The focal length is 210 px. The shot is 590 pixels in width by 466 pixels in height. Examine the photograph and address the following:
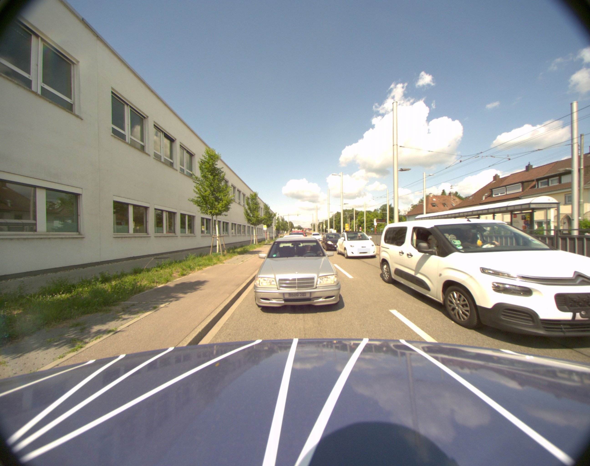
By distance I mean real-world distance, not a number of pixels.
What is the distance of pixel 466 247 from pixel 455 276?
182 centimetres

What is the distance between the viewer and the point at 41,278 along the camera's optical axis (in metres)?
6.88

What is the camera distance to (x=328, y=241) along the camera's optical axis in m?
16.9

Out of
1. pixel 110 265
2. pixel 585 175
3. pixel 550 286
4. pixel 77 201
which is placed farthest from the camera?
pixel 585 175

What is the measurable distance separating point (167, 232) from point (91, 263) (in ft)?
18.1

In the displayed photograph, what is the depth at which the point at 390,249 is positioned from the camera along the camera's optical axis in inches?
223

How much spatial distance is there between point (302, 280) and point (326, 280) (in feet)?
1.59

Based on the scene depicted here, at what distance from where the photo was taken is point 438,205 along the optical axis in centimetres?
5140

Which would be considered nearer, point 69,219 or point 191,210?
point 69,219

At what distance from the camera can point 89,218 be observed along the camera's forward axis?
8482 millimetres

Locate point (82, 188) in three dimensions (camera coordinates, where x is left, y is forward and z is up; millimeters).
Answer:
(8450, 8183, 1862)

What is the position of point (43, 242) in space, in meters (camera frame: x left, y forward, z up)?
(8.42, 6.90, -0.24)

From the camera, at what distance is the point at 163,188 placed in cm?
1316

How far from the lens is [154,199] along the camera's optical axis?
12.4 m

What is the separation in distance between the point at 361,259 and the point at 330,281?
8.42 m

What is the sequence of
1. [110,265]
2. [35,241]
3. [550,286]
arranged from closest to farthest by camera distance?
[550,286] < [35,241] < [110,265]

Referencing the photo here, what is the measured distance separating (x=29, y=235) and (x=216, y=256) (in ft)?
21.3

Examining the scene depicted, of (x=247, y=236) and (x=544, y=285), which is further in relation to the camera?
(x=247, y=236)

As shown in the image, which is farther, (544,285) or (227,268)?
(227,268)

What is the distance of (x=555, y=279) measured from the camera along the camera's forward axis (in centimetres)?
265

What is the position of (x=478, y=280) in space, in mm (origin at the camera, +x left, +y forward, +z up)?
(-2566, 2914, -630)

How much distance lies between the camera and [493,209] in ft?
50.8

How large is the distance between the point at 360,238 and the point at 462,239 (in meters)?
8.81
